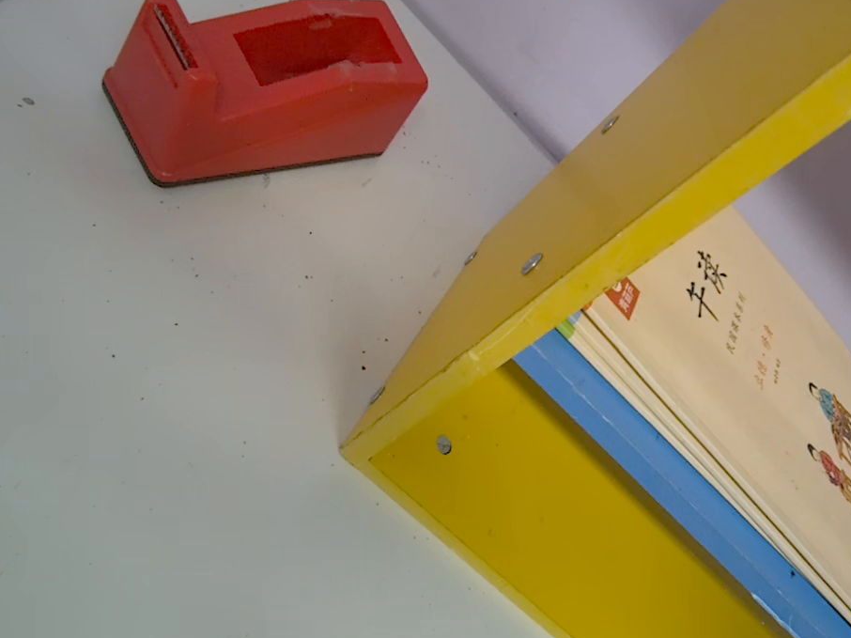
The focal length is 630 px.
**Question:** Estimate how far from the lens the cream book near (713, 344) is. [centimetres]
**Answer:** The cream book near (713, 344) sits about 28.5 centimetres away.

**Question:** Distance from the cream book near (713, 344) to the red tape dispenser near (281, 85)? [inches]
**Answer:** Roughly 9.5 inches.

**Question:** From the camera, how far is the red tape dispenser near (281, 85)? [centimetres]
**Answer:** The depth is 31.5 centimetres.

